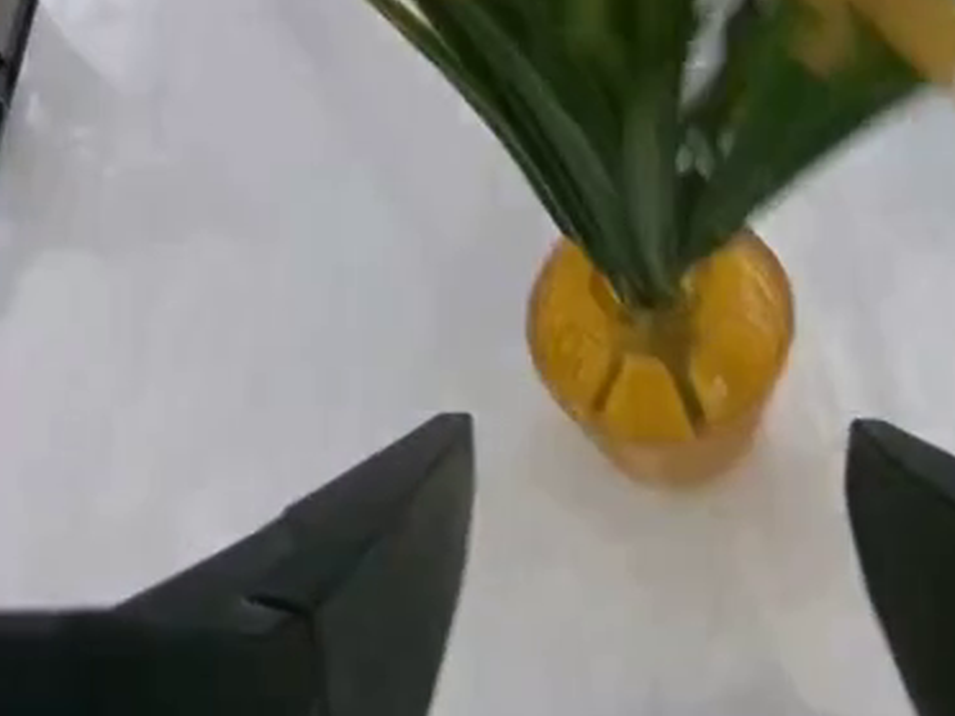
Query: how far r the fingers from the yellow vase at (661, 375)
(in centimetres)
Result: 9.0
